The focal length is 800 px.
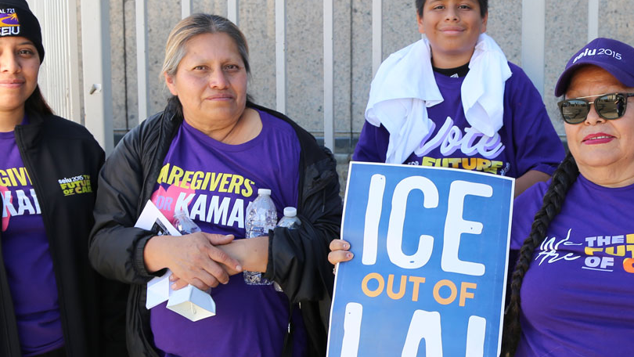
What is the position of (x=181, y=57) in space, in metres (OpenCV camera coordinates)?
(-0.47, -0.42, 2.77)

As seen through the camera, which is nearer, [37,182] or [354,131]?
[37,182]

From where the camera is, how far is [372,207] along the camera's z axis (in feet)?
8.59

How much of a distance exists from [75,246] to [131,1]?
4.57 meters

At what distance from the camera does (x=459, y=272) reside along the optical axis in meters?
2.54

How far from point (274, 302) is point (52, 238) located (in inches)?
31.3

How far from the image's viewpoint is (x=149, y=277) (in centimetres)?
263

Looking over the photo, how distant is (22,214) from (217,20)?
3.11 ft

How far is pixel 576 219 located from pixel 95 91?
2.54m

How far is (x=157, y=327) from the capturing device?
2.72 meters

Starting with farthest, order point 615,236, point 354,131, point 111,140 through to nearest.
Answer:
point 354,131 → point 111,140 → point 615,236

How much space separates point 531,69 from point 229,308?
75.1 inches

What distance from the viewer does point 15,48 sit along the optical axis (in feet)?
9.21

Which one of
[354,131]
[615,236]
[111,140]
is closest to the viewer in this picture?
[615,236]

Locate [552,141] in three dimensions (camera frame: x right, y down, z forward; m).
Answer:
(0.90, -0.14, 3.05)

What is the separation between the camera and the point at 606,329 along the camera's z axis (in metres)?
2.32

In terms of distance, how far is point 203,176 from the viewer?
2728 mm

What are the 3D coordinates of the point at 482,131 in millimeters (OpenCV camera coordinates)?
(628, -176, 3031)

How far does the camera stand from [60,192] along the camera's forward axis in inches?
110

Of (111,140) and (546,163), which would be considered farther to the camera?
(111,140)

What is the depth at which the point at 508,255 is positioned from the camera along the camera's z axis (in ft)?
8.45

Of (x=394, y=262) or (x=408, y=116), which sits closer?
(x=394, y=262)

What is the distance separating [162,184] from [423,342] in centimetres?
103
